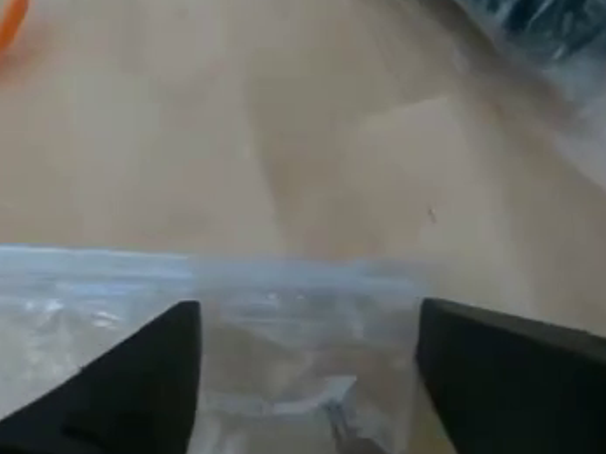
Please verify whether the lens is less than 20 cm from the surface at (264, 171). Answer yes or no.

yes

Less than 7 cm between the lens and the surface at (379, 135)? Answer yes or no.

no

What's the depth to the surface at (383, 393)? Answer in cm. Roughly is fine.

Maybe 11 cm.

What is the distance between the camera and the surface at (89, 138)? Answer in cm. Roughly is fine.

Somewhere near 13 cm.

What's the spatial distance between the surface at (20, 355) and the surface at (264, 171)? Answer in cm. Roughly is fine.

Somewhere around 7 cm.

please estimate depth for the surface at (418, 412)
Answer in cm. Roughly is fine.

Its depth is about 11 cm.

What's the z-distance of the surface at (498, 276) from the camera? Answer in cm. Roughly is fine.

Around 11 cm.

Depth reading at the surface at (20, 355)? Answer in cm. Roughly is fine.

Roughly 12 cm.

